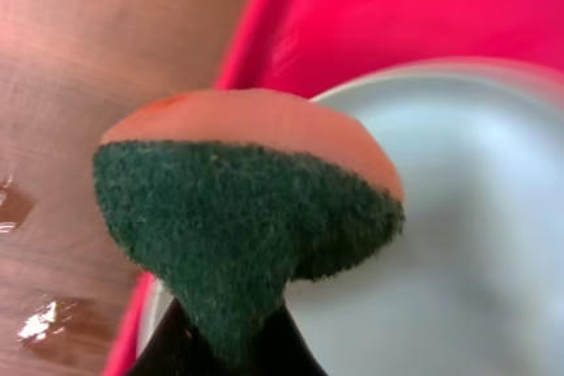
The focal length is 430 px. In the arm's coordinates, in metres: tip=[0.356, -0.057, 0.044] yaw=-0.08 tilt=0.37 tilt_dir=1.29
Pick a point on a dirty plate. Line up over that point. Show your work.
Dirty plate: pixel (500, 294)
Going straight down, the gripper lands at: (226, 295)
Gap right in the picture ≈ 0.106 m
Gap up in the picture ≈ -0.027 m
Picture right, in the arm's axes = (cos(yaw), sin(yaw)) = (cos(-0.08), sin(-0.08)) = (0.997, -0.080)
Picture up, in the arm's axes = (-sin(yaw), cos(yaw)) = (0.080, 0.997)
Move = gap right · picture right + gap up · picture up = 0.106 · (0.997, -0.080) + (-0.027) · (0.080, 0.997) = (0.104, -0.035) m
Goal = tip + move = (0.356, -0.057) + (0.104, -0.035) = (0.460, -0.092) m
Length of the move = √(0.104² + (-0.035)²) = 0.110 m
Lined up before the move (within 0.02 m)? 0.110 ≥ 0.02, so no
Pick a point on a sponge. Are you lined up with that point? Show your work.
Sponge: pixel (248, 184)
Going straight down, the gripper lands at: (226, 295)
Gap right in the picture ≈ 0.002 m
Gap up in the picture ≈ 0.030 m
Picture right, in the arm's axes = (cos(yaw), sin(yaw)) = (cos(-0.08), sin(-0.08)) = (0.997, -0.080)
Picture up, in the arm's axes = (-sin(yaw), cos(yaw)) = (0.080, 0.997)
Move = gap right · picture right + gap up · picture up = 0.002 · (0.997, -0.080) + 0.030 · (0.080, 0.997) = (0.004, 0.030) m
Goal = tip + move = (0.356, -0.057) + (0.004, 0.030) = (0.360, -0.027) m
Length of the move = √(0.004² + 0.030²) = 0.030 m
Lined up (within 0.02 m)? 0.030 ≥ 0.02, so no
